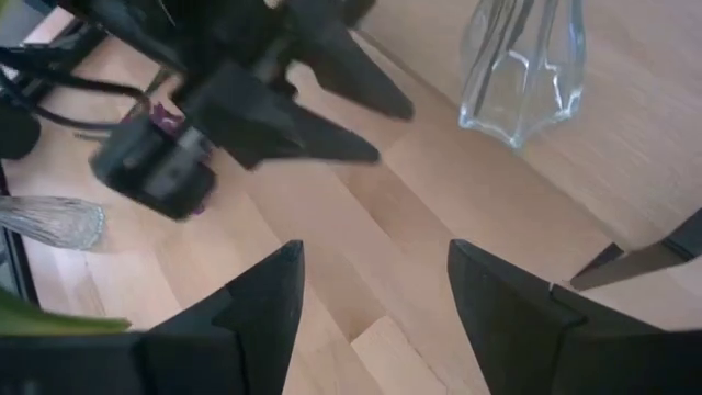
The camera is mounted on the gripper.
In terms of distance from the camera, does pixel (37, 178) exceed pixel (240, 201)?
Yes
In terms of distance from the camera, does pixel (92, 140) exceed pixel (475, 266)?
Yes
In terms of distance from the camera, does pixel (403, 352) exceed pixel (505, 283)?
Yes
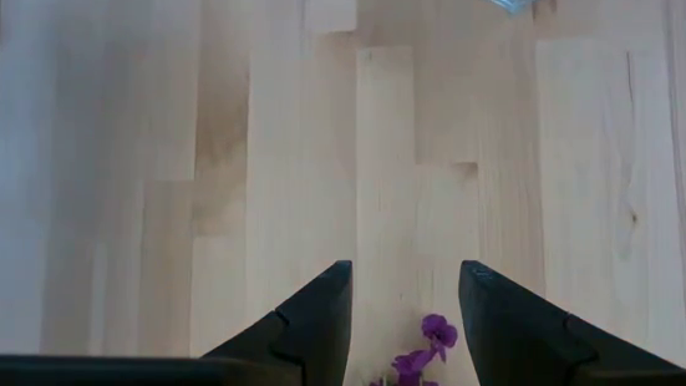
In terms of distance from the camera, does pixel (69, 107) exceed pixel (336, 187)?
Yes
In terms of distance from the camera, does pixel (113, 36) exceed pixel (664, 86)?
Yes
In terms of distance from the camera, does pixel (491, 69) exceed pixel (147, 16)?
No
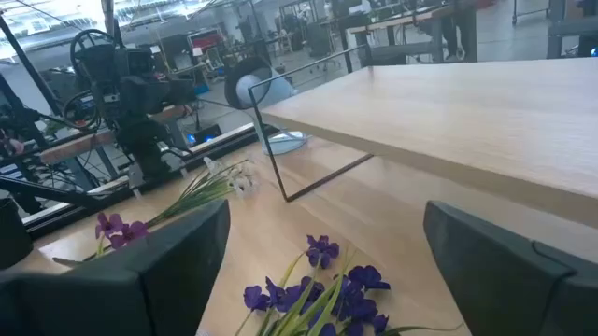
In terms of distance from the camera, does pixel (369, 17) exceed pixel (518, 302)?
Yes
In terms of distance from the camera, does pixel (382, 46) exceed pixel (194, 131)?
Yes
In terms of distance from the camera, does pixel (312, 36) exceed pixel (176, 147)?
Yes
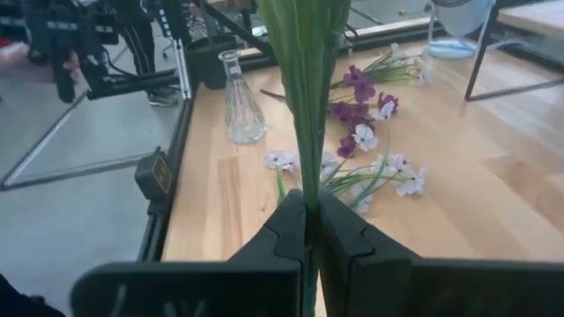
In terms of distance from the camera, does pixel (182, 92) exceed pixel (351, 296)?
Yes
In terms of distance from the camera, does pixel (14, 51) exceed pixel (107, 204)?
No
In terms of distance from the camera, does pixel (446, 172) exceed pixel (95, 133)?
No
